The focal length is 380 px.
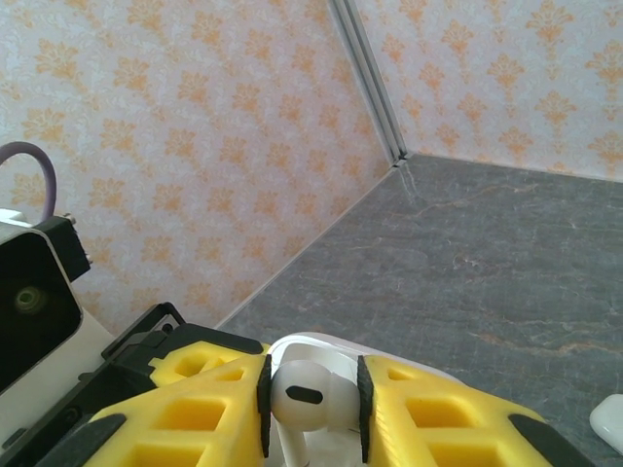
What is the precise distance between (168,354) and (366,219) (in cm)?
61.8

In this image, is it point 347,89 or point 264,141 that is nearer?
point 264,141

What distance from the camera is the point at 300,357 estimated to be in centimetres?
10.6

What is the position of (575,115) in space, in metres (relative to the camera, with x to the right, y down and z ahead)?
(0.377, -0.166, 0.545)

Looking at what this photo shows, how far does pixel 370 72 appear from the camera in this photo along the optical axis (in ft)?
2.59

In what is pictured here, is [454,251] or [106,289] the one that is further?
[106,289]

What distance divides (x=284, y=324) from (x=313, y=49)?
519 mm

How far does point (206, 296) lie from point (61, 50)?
0.46 m

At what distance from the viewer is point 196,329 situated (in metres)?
0.15

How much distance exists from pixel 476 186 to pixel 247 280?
474 millimetres

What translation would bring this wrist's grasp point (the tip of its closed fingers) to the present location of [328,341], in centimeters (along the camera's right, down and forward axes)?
(0.3, -0.3, 1.7)

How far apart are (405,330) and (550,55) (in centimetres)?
42.8

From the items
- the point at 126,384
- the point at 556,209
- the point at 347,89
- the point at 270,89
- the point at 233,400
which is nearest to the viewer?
the point at 233,400

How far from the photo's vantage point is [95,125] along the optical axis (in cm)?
56.9

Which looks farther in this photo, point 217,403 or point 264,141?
point 264,141

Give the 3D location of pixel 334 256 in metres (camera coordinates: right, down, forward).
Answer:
(0.034, 0.047, 0.691)

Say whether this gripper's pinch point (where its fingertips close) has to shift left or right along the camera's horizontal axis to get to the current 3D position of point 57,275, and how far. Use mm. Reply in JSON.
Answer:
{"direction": "left", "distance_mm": 83}

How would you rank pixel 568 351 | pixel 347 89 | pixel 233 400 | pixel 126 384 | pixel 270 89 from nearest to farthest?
pixel 233 400 → pixel 126 384 → pixel 568 351 → pixel 270 89 → pixel 347 89

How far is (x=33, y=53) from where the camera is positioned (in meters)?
0.51

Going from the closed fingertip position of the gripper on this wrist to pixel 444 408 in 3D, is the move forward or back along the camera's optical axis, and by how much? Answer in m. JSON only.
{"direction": "back", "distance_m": 0.024}

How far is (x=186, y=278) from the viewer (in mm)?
712

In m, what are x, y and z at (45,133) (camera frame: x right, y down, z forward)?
(-0.385, -0.138, 0.537)

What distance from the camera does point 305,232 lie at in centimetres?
83.4

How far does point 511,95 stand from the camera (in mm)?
602

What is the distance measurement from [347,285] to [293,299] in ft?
0.32

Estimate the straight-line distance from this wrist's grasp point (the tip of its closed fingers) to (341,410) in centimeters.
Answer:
1.2

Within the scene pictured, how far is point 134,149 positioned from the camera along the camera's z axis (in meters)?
0.61
